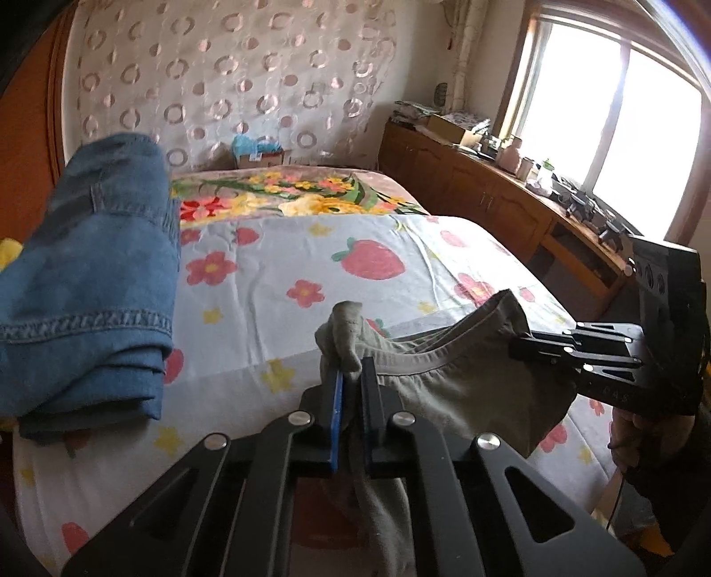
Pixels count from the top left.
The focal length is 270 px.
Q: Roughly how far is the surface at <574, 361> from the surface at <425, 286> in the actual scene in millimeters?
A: 182 mm.
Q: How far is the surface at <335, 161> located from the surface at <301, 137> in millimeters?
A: 334 mm.
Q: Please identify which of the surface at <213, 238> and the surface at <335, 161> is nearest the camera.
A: The surface at <213, 238>.
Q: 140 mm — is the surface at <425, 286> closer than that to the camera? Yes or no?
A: No.
